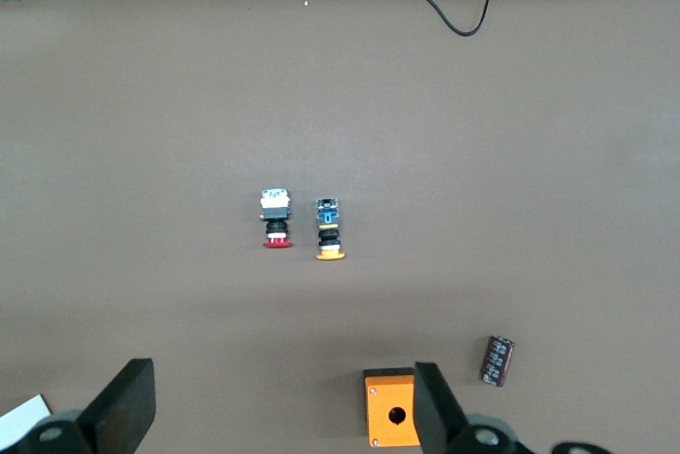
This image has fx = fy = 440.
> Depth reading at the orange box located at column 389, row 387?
That's 0.55 m.
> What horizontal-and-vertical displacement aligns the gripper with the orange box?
About 0.10 m to the right and 0.20 m down.
